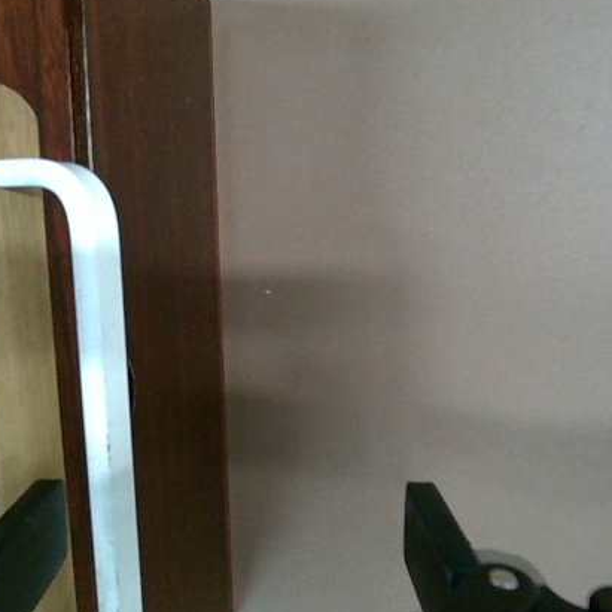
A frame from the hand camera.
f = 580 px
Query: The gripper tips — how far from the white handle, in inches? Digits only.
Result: 3.9
